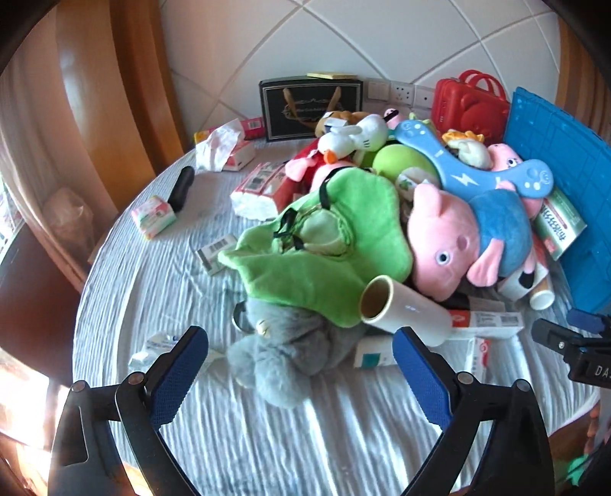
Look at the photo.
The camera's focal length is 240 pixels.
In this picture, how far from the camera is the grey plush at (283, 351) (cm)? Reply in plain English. Roughly 18.4 centimetres from the viewpoint.
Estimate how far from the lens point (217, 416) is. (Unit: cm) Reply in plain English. That's 20.2 centimetres.
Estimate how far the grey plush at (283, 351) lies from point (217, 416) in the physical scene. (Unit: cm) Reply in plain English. Somewhere around 12.1 centimetres.
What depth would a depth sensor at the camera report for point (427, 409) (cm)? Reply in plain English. Depth: 6.7 centimetres.
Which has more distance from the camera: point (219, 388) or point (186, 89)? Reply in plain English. The more distant is point (186, 89).
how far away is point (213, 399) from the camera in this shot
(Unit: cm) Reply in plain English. I'd say 21.5 centimetres.
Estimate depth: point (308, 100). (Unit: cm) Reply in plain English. 51.7 centimetres from the camera.
